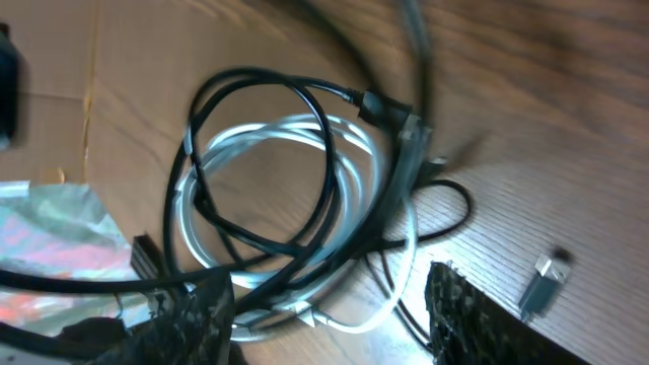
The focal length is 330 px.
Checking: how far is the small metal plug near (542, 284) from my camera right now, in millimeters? approx. 204 mm
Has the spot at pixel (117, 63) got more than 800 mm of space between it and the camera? no
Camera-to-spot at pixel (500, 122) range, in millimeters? approx. 216 mm
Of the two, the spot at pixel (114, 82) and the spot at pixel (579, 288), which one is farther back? the spot at pixel (114, 82)
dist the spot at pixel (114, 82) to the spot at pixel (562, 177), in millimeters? approx. 735 mm
